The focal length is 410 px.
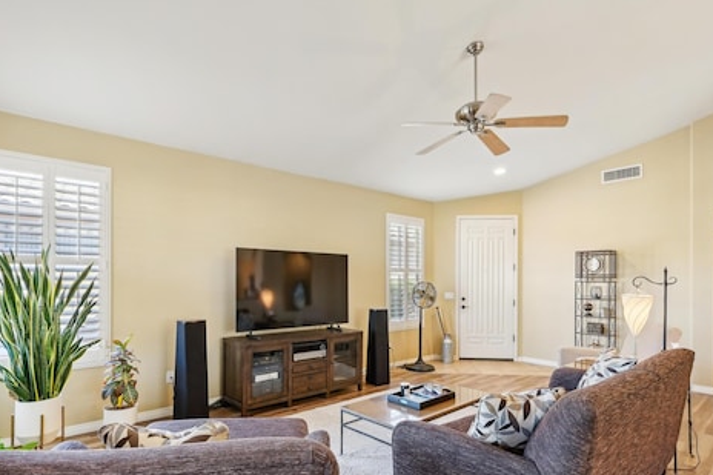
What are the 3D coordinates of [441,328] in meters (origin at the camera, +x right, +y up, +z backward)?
(1.41, -1.53, -6.68)

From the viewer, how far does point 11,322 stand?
2.60 metres

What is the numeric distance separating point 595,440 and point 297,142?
359cm

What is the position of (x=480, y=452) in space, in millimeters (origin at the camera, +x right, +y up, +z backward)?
(529, -928, -1675)

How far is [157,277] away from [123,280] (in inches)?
11.5

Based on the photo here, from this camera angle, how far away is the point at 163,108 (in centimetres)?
337

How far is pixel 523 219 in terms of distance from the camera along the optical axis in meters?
6.65

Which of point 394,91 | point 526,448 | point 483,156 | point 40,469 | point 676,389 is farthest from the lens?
point 483,156

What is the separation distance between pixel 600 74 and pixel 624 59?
202 millimetres

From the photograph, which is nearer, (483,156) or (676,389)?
(676,389)

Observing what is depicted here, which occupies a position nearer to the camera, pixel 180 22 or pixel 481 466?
pixel 481 466

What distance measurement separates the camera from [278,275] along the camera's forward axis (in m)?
4.42

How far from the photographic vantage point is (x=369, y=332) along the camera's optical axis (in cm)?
523

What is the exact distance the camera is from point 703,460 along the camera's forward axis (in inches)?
115

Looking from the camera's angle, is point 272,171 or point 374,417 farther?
point 272,171

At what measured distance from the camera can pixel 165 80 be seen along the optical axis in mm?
3031

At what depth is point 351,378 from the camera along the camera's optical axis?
4.76m

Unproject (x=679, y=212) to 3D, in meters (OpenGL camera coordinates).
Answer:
(3.98, 0.28, -5.12)

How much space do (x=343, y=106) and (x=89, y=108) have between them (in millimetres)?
2015

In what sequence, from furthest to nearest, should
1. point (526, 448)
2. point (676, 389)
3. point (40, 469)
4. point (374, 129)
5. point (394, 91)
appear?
point (374, 129)
point (394, 91)
point (676, 389)
point (526, 448)
point (40, 469)

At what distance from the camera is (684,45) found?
11.3 feet

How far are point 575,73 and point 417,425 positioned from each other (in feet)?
10.5

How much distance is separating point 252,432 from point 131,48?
7.98ft
